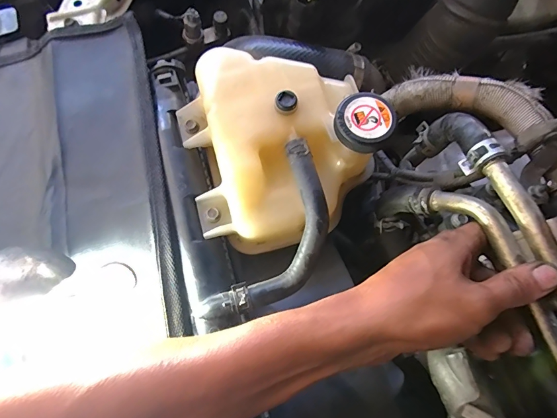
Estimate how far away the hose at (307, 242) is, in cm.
29.7
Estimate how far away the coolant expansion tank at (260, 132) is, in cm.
33.4
